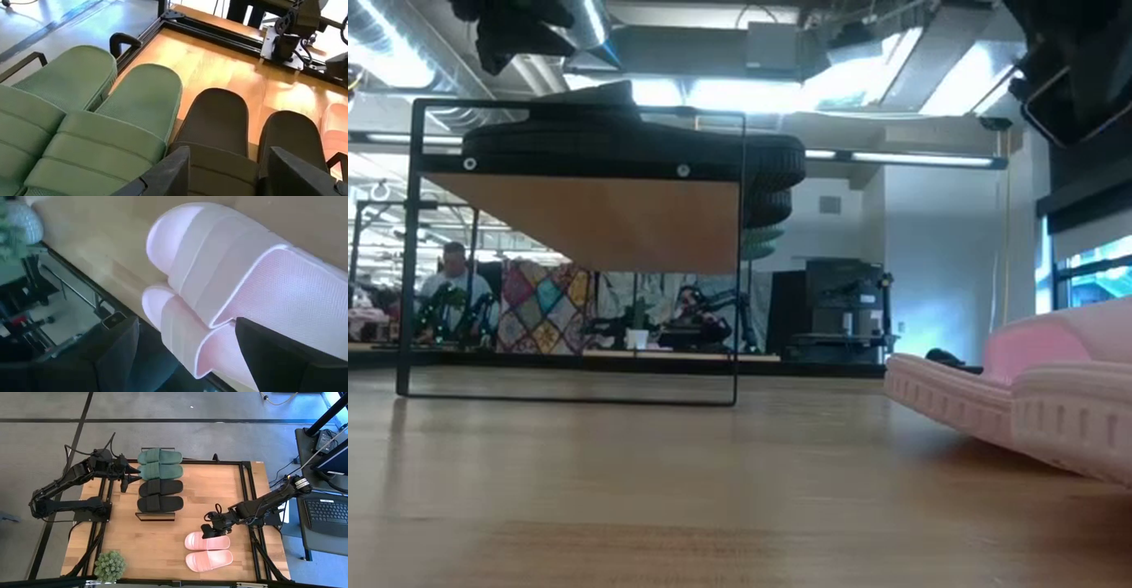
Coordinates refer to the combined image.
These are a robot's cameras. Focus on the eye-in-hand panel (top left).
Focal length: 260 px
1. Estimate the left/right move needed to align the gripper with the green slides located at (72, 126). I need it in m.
Left 0.119 meters.
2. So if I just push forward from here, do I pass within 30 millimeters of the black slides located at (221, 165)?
No.
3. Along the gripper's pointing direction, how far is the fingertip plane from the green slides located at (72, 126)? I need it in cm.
Roughly 9.0 centimeters.
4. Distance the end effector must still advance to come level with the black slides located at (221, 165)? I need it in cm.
Roughly 9.2 centimeters.
